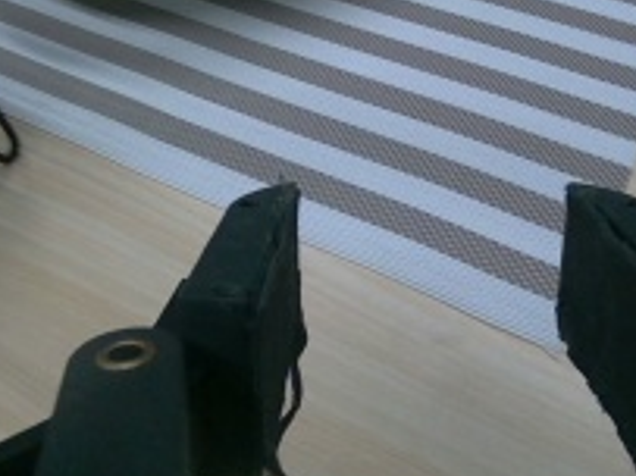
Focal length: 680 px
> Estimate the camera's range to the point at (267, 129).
Looks like 240 mm.
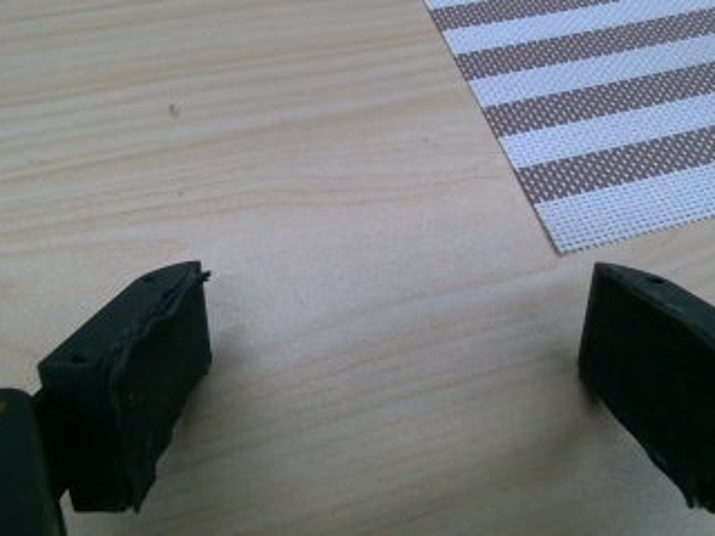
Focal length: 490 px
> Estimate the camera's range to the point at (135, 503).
Looks like 65 mm.
